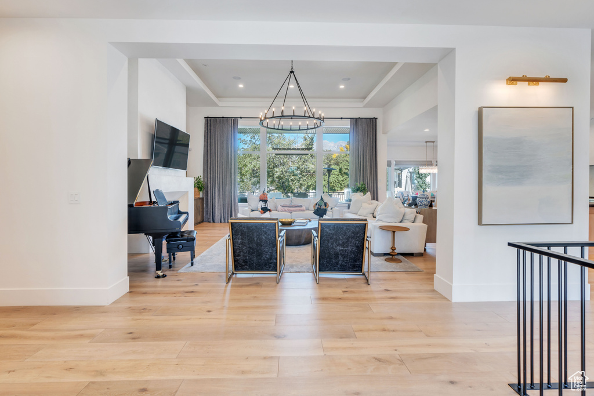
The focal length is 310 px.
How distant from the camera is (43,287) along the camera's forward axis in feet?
9.89

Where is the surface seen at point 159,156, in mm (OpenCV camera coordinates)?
(-2465, -750, 5562)

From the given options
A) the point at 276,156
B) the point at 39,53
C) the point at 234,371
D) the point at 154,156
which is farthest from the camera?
the point at 276,156

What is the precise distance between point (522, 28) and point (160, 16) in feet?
11.7

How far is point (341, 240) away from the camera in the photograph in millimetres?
3621

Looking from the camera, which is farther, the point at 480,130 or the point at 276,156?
the point at 276,156

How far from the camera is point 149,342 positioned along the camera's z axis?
90.3 inches

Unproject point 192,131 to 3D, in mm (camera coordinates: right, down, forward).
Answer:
(-2954, -1866, 8734)

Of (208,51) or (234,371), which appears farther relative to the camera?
(208,51)

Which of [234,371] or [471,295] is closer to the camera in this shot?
[234,371]

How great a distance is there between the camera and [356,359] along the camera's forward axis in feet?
6.84

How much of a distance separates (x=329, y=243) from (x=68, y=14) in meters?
3.45

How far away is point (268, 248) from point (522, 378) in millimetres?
2499

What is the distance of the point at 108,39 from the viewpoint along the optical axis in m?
2.98

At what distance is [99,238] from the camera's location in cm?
301

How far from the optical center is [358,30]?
3072mm

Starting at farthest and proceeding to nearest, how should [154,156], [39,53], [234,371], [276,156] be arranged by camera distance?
[276,156]
[154,156]
[39,53]
[234,371]

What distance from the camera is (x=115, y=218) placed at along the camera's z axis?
3.13 m

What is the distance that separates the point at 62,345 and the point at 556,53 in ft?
16.9

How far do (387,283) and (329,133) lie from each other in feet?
20.4

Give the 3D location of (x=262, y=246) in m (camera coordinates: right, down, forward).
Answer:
(-0.40, 0.56, 3.62)

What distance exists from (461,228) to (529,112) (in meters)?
1.33

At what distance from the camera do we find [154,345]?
88.7 inches
